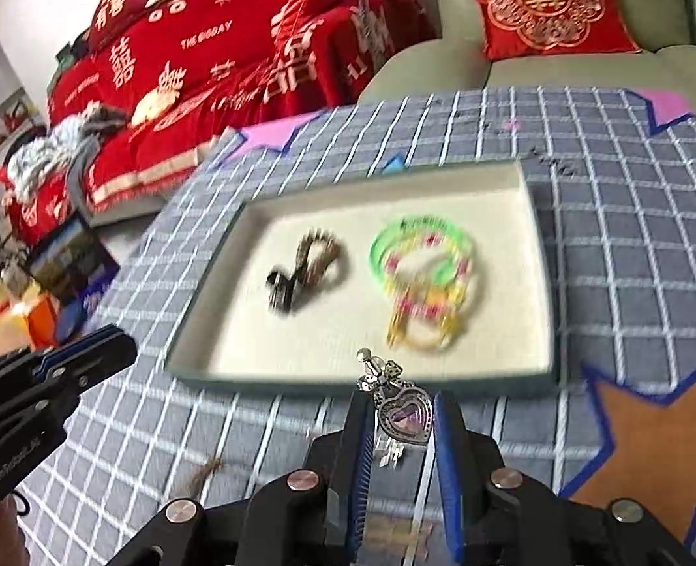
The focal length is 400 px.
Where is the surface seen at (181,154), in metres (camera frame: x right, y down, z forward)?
(-0.588, -0.447, 1.268)

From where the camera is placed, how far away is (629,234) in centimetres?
26.9

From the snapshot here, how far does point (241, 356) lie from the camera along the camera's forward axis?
32.5cm

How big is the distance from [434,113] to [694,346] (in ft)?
1.38

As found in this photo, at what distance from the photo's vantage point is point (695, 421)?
16.5 centimetres

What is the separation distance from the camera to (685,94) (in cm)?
51.0

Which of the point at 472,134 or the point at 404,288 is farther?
the point at 472,134

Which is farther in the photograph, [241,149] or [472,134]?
[241,149]

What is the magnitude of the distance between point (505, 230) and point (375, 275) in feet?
0.38

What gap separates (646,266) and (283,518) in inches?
12.04

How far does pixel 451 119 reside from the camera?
463 millimetres

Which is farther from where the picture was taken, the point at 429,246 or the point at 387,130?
the point at 387,130

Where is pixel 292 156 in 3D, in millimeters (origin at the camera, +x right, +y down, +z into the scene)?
(-80, -175, 536)

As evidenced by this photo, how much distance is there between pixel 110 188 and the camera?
4.924ft

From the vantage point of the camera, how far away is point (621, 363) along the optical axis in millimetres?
210

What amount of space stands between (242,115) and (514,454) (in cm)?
115.8

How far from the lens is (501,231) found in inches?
12.43

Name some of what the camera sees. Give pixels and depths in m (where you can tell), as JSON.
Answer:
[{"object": "cream tray", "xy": [515, 275], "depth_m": 0.283}, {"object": "green bangle", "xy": [411, 245]}, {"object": "dark brown bracelet", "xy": [307, 268]}, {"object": "silver heart pendant", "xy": [408, 413], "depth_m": 0.127}, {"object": "thin brown cord bracelet", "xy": [203, 475]}]
